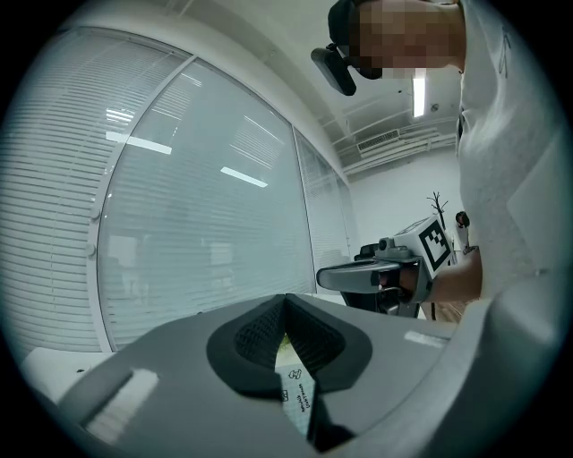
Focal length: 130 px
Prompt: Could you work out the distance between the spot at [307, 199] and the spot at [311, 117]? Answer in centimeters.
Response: 184.3 cm.

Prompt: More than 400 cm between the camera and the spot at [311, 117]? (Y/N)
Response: N.

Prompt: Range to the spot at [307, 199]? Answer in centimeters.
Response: 108.8 cm.

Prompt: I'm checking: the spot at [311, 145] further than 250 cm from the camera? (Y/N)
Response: N.

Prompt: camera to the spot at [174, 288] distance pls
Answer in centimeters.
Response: 32.9 cm.

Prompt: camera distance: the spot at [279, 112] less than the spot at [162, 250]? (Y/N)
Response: N.

